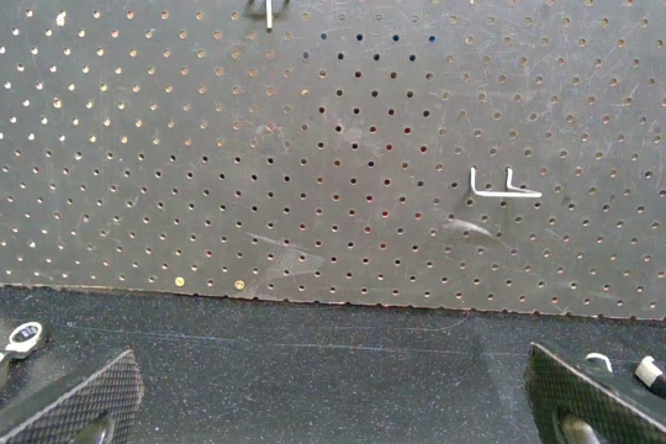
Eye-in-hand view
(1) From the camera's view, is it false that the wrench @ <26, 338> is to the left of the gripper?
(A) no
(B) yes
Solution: A
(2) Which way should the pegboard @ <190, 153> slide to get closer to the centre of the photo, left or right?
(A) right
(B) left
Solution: A
